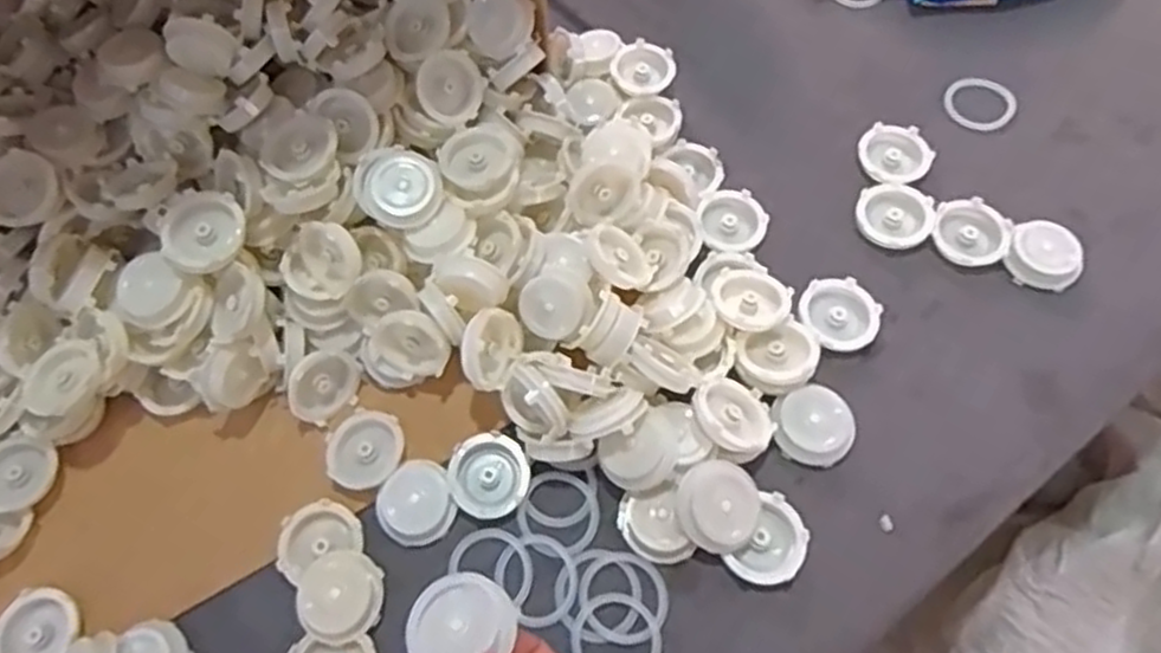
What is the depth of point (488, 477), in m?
0.597
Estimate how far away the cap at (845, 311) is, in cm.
64.5
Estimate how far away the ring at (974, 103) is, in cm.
74.5
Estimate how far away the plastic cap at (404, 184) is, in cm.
62.7
